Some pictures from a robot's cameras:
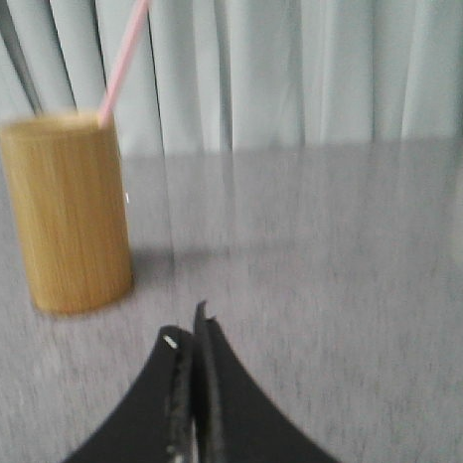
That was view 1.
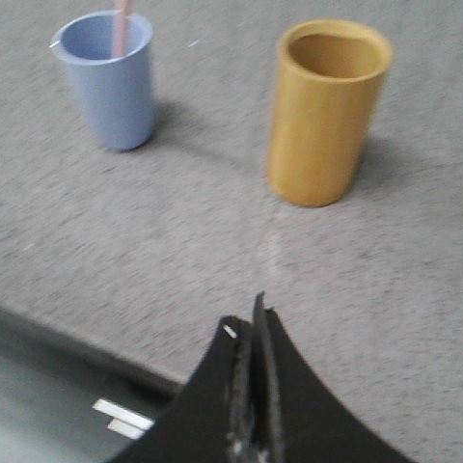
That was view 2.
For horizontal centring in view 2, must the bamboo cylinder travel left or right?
Left
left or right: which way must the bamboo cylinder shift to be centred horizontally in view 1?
Right
